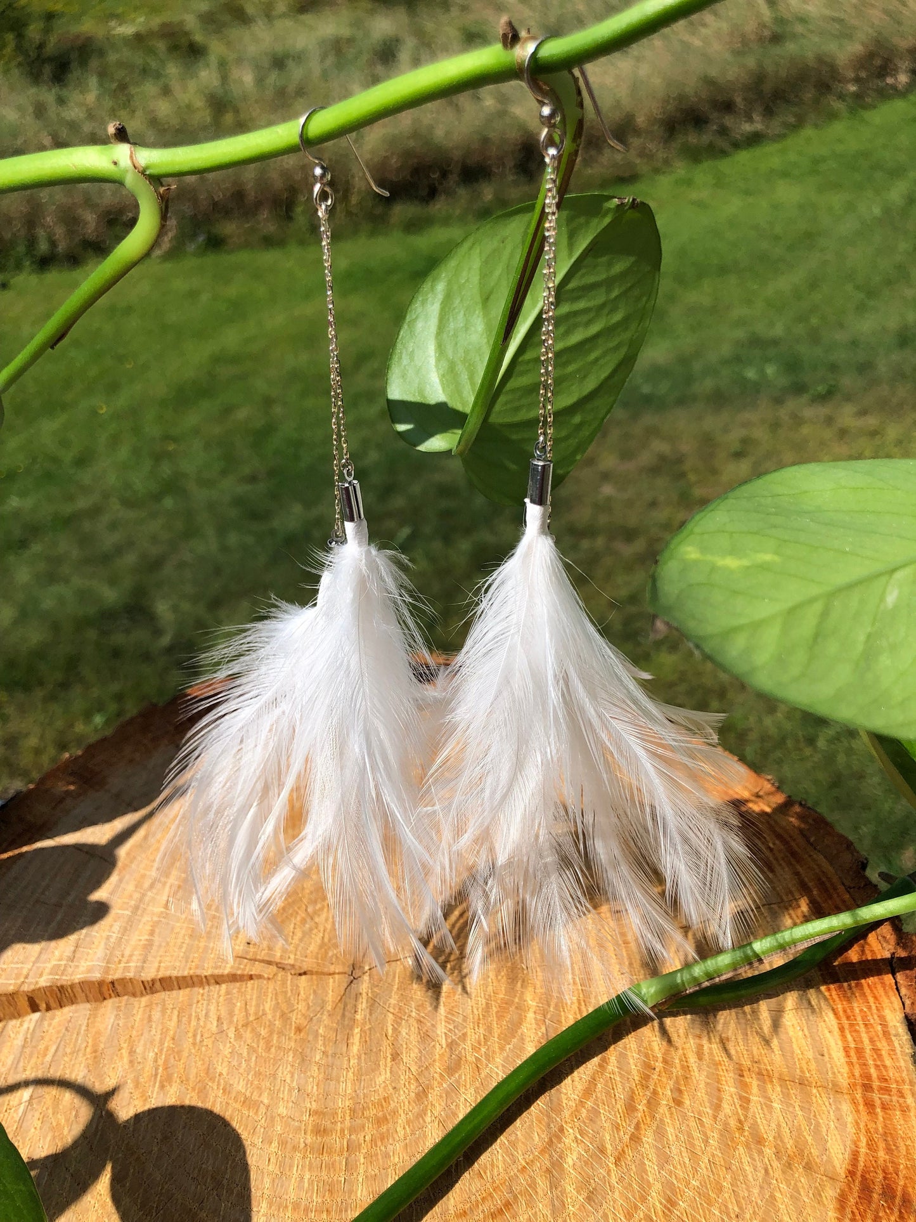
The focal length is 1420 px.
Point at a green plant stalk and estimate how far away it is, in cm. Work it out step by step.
Pixel: (527, 259)
Opposite edges: (464, 453), (578, 83)
Size in pixels = √((578 − 464)² + (453 − 83)²) = 387 px
Real size ≈ 5.0 cm
Distance = focal length × real size / size in pixels = 1420 × 5.0 / 387 = 18.3 cm
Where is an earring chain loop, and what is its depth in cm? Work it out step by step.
Pixel: (333, 345)
Opposite edges: (314, 106), (343, 535)
Size in pixels = √((343 − 314)² + (535 − 106)²) = 430 px
Real size ≈ 6.4 cm
Distance = focal length × real size / size in pixels = 1420 × 6.4 / 430 = 21.1 cm
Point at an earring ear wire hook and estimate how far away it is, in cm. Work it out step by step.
Pixel: (352, 147)
Opposite edges: (299, 123), (390, 196)
Size in pixels = √((390 − 299)² + (196 − 123)²) = 117 px
Real size ≈ 1.7 cm
Distance = focal length × real size / size in pixels = 1420 × 1.7 / 117 = 20.6 cm
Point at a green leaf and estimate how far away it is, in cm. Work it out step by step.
Pixel: (473, 321)
Opposite edges: (424, 449), (646, 204)
Size in pixels = √((646 − 424)² + (449 − 204)²) = 331 px
Real size ≈ 5.1 cm
Distance = focal length × real size / size in pixels = 1420 × 5.1 / 331 = 21.9 cm
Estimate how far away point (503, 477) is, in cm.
22.3
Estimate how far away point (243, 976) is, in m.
0.246
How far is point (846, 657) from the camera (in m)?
0.161
